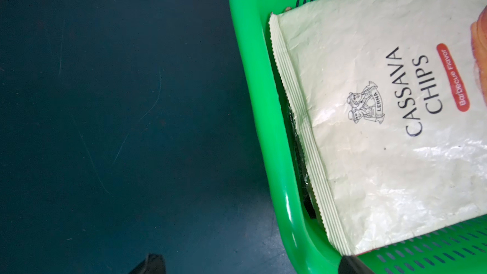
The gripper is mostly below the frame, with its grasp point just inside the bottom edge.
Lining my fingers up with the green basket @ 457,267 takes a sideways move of 135 mm to the right.
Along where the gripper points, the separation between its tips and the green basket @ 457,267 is 17 mm.
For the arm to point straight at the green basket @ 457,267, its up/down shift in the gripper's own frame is 25 mm down.
